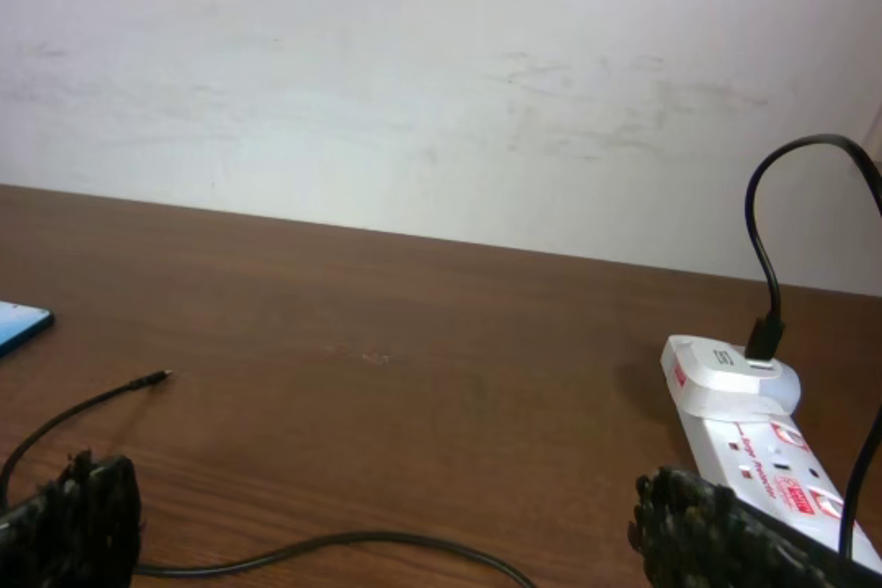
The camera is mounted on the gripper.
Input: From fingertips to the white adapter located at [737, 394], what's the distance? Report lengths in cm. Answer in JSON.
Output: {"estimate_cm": 31.0}
